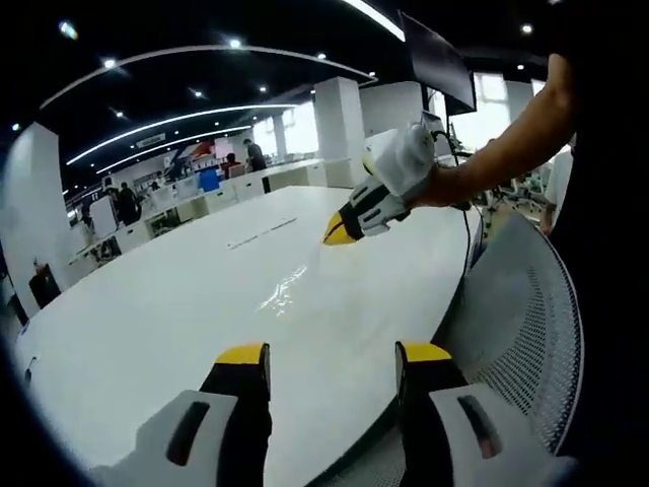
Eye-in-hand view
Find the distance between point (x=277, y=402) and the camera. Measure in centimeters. 19.6 centimeters.
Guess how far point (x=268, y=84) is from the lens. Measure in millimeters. The depth is 3712 millimeters.
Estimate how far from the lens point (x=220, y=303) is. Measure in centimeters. Somewhere near 37.7 centimeters.
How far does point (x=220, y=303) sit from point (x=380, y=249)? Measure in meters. Straight line: 0.378 meters.
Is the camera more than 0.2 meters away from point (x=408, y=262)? Yep
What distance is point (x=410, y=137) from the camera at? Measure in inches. About 7.0 inches from the camera.
